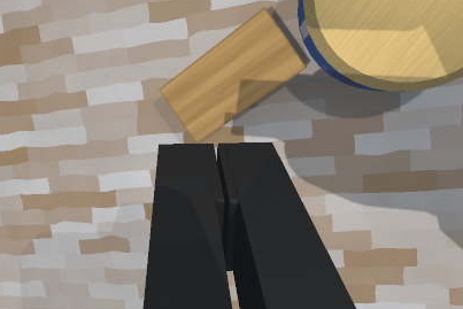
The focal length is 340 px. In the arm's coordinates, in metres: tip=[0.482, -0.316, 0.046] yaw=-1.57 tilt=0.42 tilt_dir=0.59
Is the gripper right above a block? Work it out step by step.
Block: pixel (232, 76)
Spot straight below the gripper: (238, 131)
Gap right in the picture ≈ -0.002 m
Gap up in the picture ≈ 0.031 m
Picture right, in the arm's axes = (cos(yaw), sin(yaw)) = (cos(-1.57), sin(-1.57)) = (0.001, -1.000)
Picture up, in the arm's axes = (-sin(yaw), cos(yaw)) = (1.000, 0.001)
Move = gap right * picture right + gap up * picture up = -0.002 * (0.001, -1.000) + 0.031 * (1.000, 0.001) = (0.031, 0.002) m
New position = tip + move = (0.482, -0.316) + (0.031, 0.002) = (0.513, -0.314) m
Distance to move = sqrt(0.031^2 + 0.002^2) = 0.031 m
Lined up (within 0.02 m)? 0.031 >= 0.02, so no
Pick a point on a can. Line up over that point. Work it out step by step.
Can: pixel (394, 2)
Spot straight below the gripper: (238, 131)
Gap right in the picture ≈ 0.066 m
Gap up in the picture ≈ 0.059 m
Picture right, in the arm's axes = (cos(yaw), sin(yaw)) = (cos(-1.57), sin(-1.57)) = (0.001, -1.000)
Picture up, in the arm's axes = (-sin(yaw), cos(yaw)) = (1.000, 0.001)
Move = gap right * picture right + gap up * picture up = 0.066 * (0.001, -1.000) + 0.059 * (1.000, 0.001) = (0.059, -0.066) m
New position = tip + move = (0.482, -0.316) + (0.059, -0.066) = (0.541, -0.382) m
Distance to move = sqrt(0.059^2 + (-0.066)^2) = 0.089 m
Already lined up (within 0.02 m)? 0.089 >= 0.02, so no
